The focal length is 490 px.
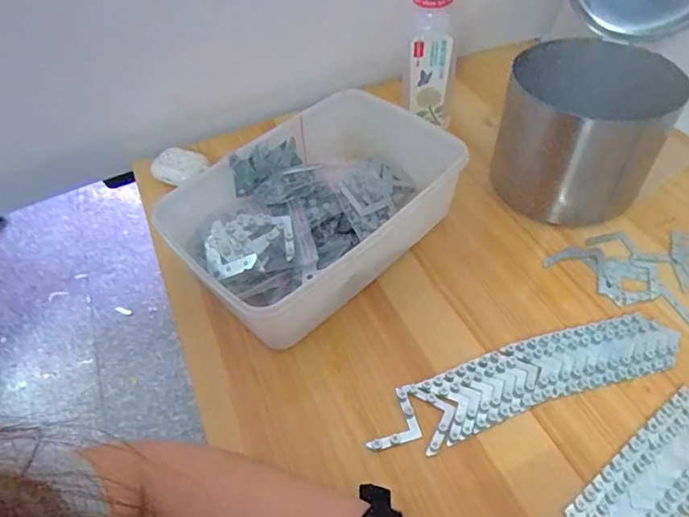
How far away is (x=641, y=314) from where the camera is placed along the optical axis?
0.421 meters

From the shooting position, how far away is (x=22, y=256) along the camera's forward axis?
5.291ft

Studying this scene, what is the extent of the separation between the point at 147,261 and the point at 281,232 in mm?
1214

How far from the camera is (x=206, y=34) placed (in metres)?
0.419

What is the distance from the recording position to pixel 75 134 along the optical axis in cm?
54.9

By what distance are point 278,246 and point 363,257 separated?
82 mm

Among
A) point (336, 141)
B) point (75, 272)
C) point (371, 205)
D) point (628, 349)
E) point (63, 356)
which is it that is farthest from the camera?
point (75, 272)

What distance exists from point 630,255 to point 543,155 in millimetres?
125

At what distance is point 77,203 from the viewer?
1689 mm

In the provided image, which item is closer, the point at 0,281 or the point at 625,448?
the point at 625,448

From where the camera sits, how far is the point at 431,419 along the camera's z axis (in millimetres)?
379

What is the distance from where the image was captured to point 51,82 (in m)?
0.452

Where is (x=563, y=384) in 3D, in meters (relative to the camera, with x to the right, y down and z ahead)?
(0.173, 0.100, 0.388)

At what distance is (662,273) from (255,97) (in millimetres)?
478

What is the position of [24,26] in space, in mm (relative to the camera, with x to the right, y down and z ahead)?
(-231, -168, 355)

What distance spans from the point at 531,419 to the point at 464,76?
53.5 centimetres

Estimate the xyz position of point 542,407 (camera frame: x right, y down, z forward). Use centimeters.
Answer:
(15.2, 11.4, 37.7)

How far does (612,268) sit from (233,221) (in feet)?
1.155

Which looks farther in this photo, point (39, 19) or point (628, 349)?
point (628, 349)

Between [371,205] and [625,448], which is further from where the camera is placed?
[371,205]

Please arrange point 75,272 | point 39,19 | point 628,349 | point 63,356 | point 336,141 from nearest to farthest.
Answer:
point 39,19 < point 628,349 < point 336,141 < point 63,356 < point 75,272

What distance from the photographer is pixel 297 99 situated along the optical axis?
2.140 ft

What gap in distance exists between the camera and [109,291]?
1.449 metres
